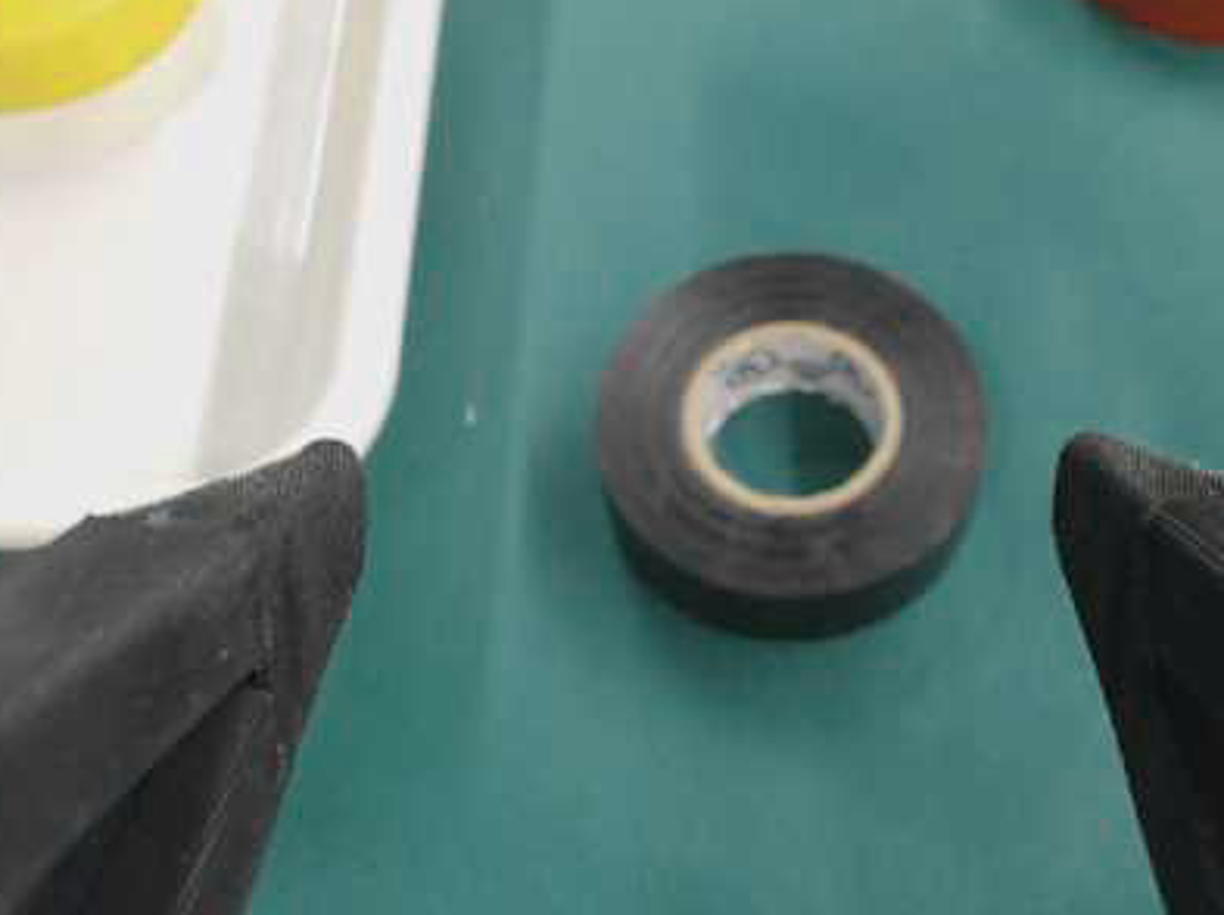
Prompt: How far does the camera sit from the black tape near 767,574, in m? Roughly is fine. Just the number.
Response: 0.32

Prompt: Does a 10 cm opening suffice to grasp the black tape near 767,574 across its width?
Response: Yes

